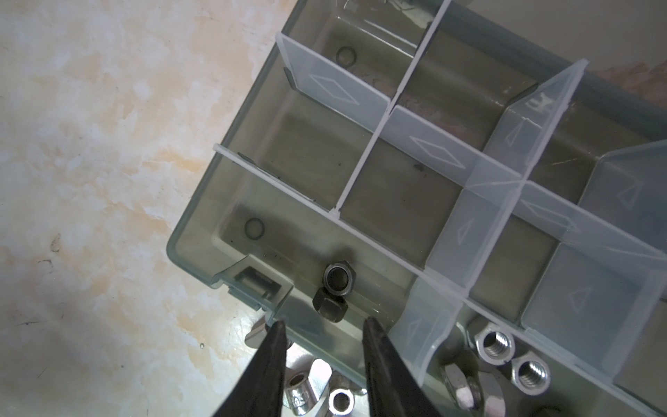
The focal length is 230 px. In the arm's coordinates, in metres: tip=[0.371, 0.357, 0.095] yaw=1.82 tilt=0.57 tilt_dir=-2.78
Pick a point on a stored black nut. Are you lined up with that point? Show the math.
Stored black nut: at (330, 304)
Spot straight below the gripper: (334, 294)
Error right in the image ~ -0.002 m
Error up in the image ~ -0.006 m
Image right, in the arm's axes = (cos(yaw), sin(yaw)) = (cos(1.82), sin(1.82)) = (-0.247, 0.969)
Image up, in the arm's axes = (-sin(yaw), cos(yaw)) = (-0.969, -0.247)
Move = error right * image right + error up * image up = -0.002 * (-0.247, 0.969) + (-0.006) * (-0.969, -0.247) = (0.006, 0.000) m
Target = tip + move = (0.371, 0.357) + (0.006, 0.000) = (0.377, 0.357) m
Length of the move = sqrt(0.006**2 + 0.000**2) = 0.006 m
Lined up (within 0.02 m)? 0.006 < 0.02, so yes
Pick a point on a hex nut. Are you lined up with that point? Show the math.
Hex nut: at (339, 277)
Spot straight below the gripper: (334, 294)
Error right in the image ~ 0.003 m
Error up in the image ~ 0.009 m
Image right, in the arm's axes = (cos(yaw), sin(yaw)) = (cos(1.82), sin(1.82)) = (-0.247, 0.969)
Image up, in the arm's axes = (-sin(yaw), cos(yaw)) = (-0.969, -0.247)
Move = error right * image right + error up * image up = 0.003 * (-0.247, 0.969) + 0.009 * (-0.969, -0.247) = (-0.009, 0.001) m
Target = tip + move = (0.371, 0.357) + (-0.009, 0.001) = (0.362, 0.358) m
Length of the move = sqrt((-0.009)**2 + 0.001**2) = 0.009 m
Lined up (within 0.02 m)? 0.009 < 0.02, so yes
